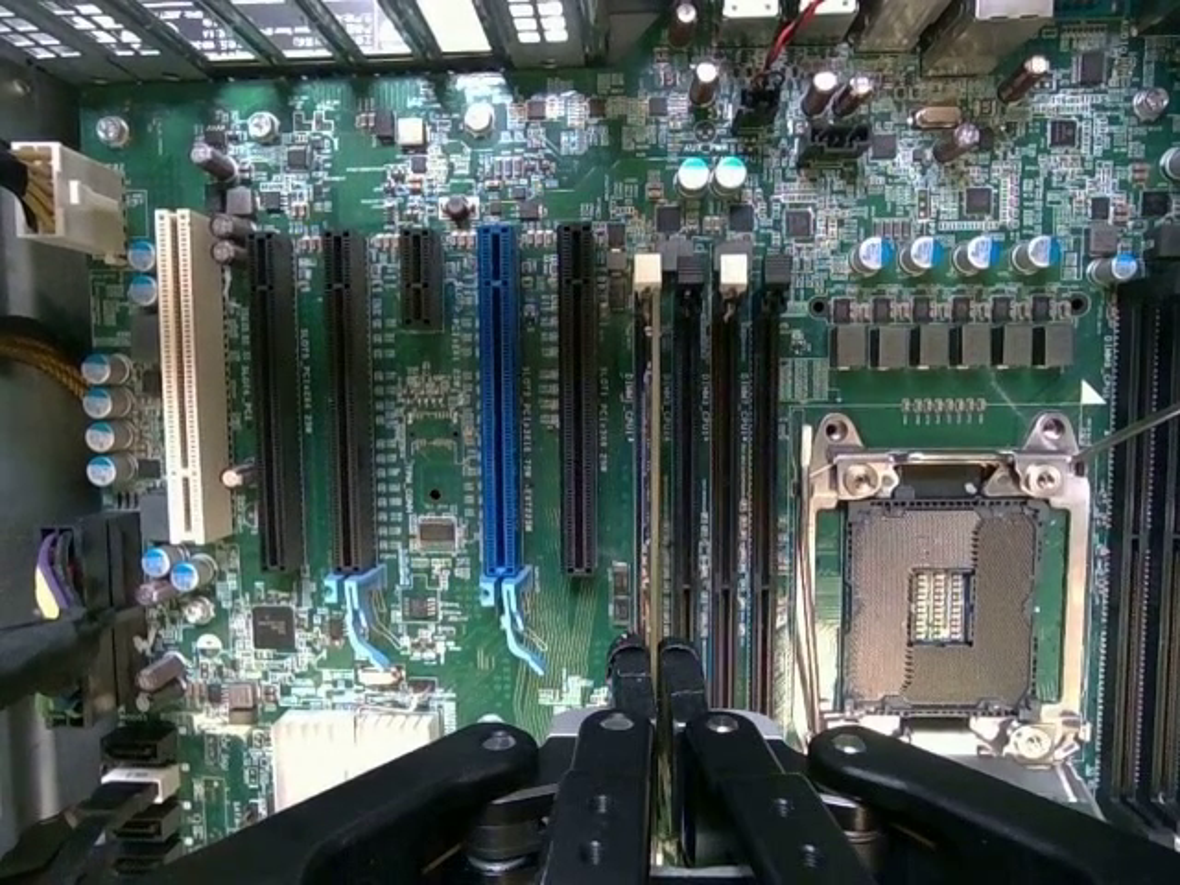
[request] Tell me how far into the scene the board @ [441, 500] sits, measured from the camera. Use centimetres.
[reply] 19.9 cm
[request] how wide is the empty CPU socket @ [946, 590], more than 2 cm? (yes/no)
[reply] Yes
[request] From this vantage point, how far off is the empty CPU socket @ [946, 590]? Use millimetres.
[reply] 192 mm
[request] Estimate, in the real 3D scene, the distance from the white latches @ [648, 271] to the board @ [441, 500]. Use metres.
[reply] 0.082 m
